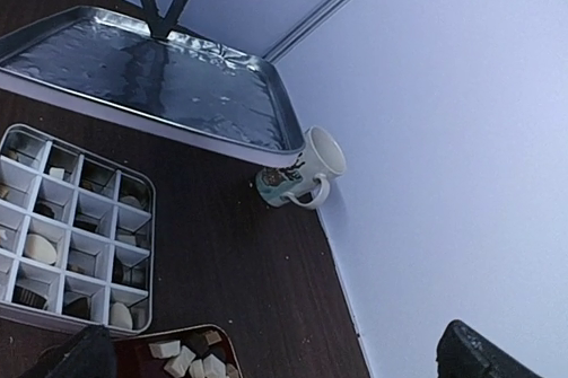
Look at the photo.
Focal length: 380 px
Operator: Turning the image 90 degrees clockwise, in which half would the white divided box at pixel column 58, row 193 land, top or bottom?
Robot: top
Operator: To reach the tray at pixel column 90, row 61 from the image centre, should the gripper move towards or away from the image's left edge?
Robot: towards
